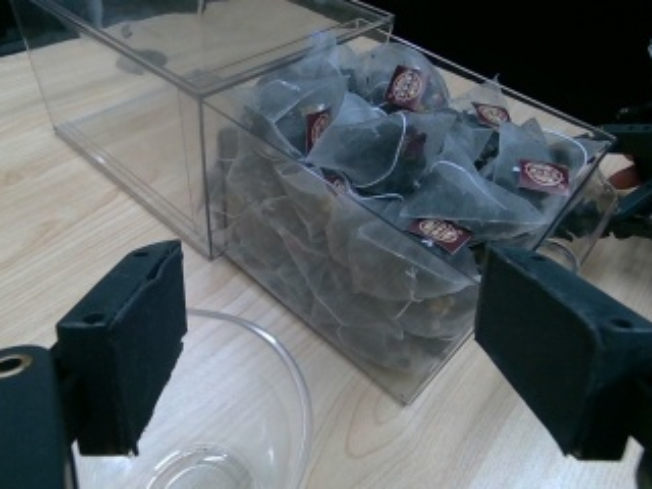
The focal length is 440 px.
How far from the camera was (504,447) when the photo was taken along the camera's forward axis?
215mm

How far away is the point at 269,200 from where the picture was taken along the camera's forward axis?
0.682ft

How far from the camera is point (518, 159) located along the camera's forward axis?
0.207 m

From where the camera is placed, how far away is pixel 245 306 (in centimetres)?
24.6

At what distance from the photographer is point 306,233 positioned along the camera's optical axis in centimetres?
20.3

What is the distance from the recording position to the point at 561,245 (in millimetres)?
303

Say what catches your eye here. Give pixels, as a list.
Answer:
- clear glass [212, 428]

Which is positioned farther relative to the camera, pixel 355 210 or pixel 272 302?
pixel 272 302

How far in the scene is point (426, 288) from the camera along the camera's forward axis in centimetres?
17.0

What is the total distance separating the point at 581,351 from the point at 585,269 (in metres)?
0.271

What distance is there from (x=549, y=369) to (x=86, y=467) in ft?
0.610

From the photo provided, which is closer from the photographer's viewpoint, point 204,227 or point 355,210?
point 355,210

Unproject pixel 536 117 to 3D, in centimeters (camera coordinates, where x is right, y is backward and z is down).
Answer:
(11.2, -24.6, -6.8)

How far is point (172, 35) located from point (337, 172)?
263 millimetres

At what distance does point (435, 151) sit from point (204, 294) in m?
0.145

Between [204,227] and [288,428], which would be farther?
[204,227]

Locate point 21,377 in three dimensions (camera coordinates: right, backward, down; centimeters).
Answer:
(-4.2, -5.8, 1.9)

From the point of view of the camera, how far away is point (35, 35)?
0.850ft
